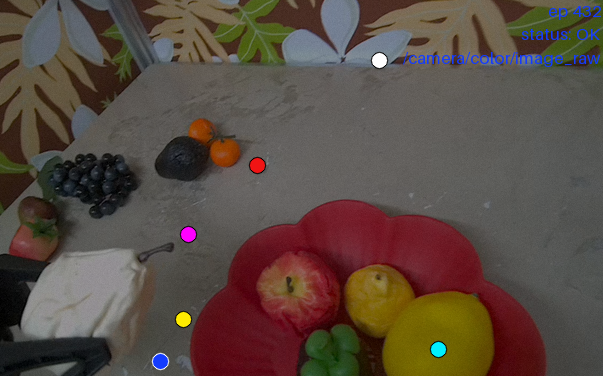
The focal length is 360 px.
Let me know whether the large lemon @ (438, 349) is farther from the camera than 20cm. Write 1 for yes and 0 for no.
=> 1
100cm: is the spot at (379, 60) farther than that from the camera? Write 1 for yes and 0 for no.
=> 0
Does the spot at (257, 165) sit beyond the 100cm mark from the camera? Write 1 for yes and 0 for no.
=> 0
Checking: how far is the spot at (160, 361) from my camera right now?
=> Relative to the camera, the spot at (160, 361) sits at a depth of 34.0cm.
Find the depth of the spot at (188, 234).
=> The spot at (188, 234) has a depth from the camera of 44.4cm.
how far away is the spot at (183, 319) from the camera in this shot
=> From where the picture was taken, the spot at (183, 319) is about 36.6cm away.
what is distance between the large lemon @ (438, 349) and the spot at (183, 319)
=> The large lemon @ (438, 349) and the spot at (183, 319) are 24.9cm apart.
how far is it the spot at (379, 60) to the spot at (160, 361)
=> The Euclidean distance from the spot at (379, 60) to the spot at (160, 361) measures 53.5cm.
